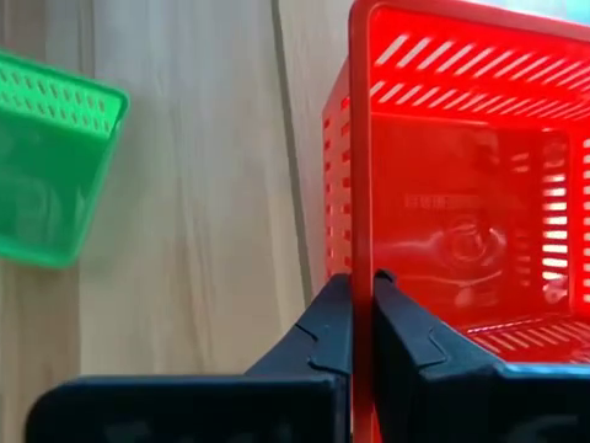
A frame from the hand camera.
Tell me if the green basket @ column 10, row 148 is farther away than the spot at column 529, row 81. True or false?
True

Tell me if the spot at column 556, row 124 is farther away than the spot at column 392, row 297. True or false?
True

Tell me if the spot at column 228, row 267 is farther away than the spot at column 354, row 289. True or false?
True

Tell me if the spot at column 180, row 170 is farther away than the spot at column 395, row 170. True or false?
True

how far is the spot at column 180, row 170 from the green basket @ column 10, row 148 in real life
Taking depth into account, the green basket @ column 10, row 148 and the spot at column 180, row 170 are 11.1 centimetres apart.

